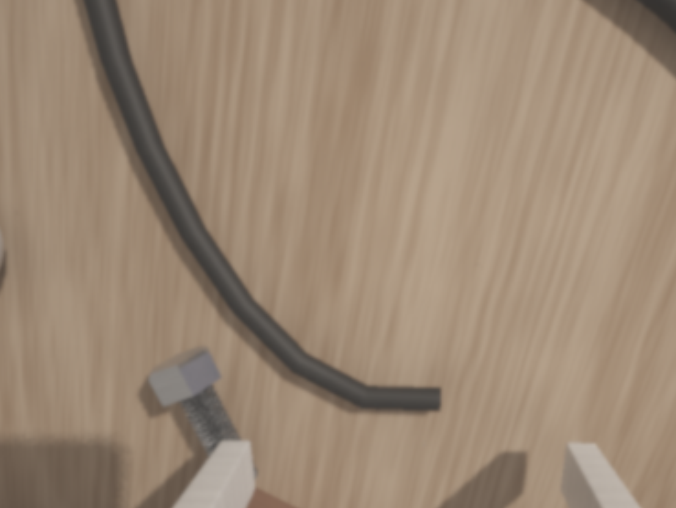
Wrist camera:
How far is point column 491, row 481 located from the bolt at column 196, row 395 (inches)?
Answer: Straight line: 3.5in.
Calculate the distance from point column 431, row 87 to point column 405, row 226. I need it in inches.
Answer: 1.4in or so.
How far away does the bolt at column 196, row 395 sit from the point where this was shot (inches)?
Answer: It's roughly 5.0in from the lens.
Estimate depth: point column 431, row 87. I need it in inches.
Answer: It's 4.4in away.
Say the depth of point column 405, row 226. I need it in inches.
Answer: Around 4.7in.
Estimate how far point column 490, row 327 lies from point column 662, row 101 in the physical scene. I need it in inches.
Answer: About 2.8in, straight-line.
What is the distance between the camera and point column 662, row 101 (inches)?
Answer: That's 4.0in.
